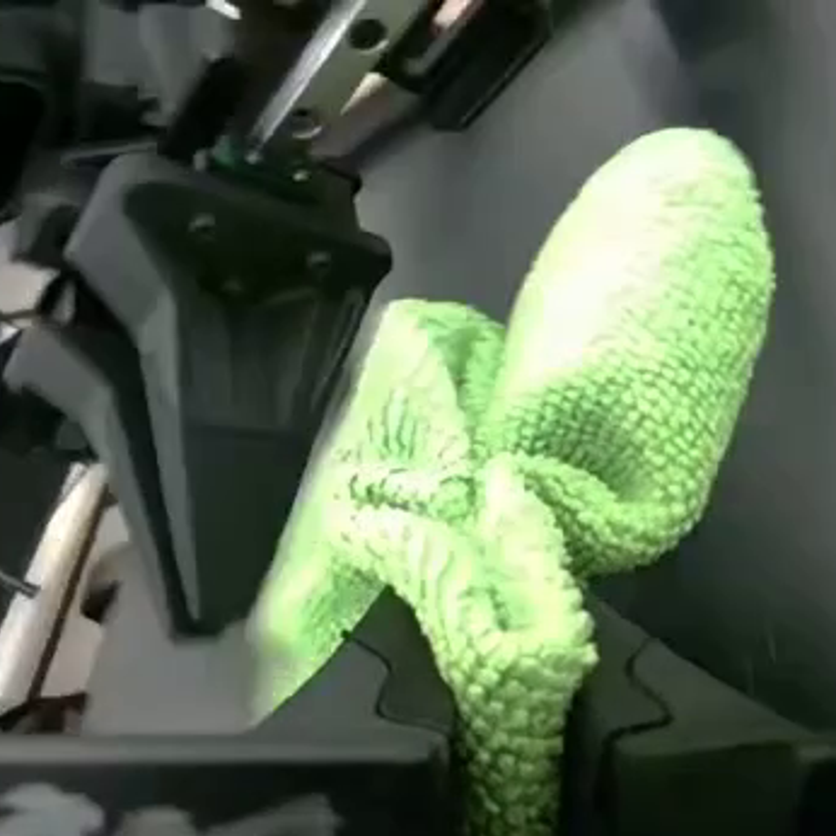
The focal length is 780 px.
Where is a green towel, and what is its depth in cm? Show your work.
Location: (515, 469)
Endpoints: (353, 395), (679, 537)
Apparent size = √((679 - 353)² + (537 - 395)²) = 356 px
True size ≈ 4.9 cm
Distance from the camera = focal length · true size / apparent size = 780 · 4.9 / 356 = 10.7 cm
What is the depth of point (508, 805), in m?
0.07
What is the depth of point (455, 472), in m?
0.10
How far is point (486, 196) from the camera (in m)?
0.37
